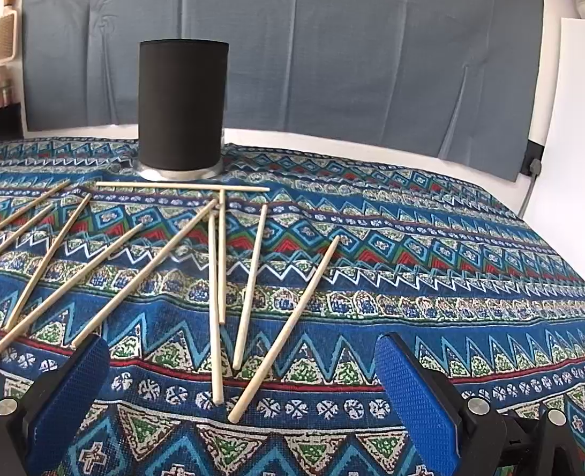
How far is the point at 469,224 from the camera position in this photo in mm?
395

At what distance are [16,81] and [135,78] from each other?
0.314 meters

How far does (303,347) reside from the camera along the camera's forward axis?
7.16 inches

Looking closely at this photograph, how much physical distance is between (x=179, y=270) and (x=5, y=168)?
1.268 ft

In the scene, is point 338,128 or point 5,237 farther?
point 338,128

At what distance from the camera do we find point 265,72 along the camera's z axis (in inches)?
21.88

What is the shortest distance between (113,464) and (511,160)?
2.900 feet

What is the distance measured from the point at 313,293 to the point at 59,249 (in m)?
0.201

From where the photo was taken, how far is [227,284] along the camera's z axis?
0.219 meters

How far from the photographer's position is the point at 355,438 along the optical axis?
0.439ft

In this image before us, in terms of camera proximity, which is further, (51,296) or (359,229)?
(359,229)

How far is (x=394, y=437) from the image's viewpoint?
5.37 inches

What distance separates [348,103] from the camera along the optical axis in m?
0.597

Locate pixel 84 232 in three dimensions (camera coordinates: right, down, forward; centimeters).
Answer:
(-17.6, -0.6, 24.1)

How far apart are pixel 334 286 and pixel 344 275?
0.053ft

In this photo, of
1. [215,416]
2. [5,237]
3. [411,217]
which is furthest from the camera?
[411,217]

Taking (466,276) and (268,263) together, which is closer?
(268,263)

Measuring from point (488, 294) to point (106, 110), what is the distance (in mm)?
701

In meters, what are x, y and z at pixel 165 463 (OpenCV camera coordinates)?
(-0.049, 0.094, 0.106)

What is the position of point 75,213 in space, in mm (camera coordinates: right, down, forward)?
(-199, -24, 256)

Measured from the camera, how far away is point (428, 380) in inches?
3.32

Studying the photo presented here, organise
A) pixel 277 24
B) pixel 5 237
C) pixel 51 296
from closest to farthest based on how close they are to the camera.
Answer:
pixel 51 296 < pixel 5 237 < pixel 277 24

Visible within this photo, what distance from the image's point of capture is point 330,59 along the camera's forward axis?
551 mm
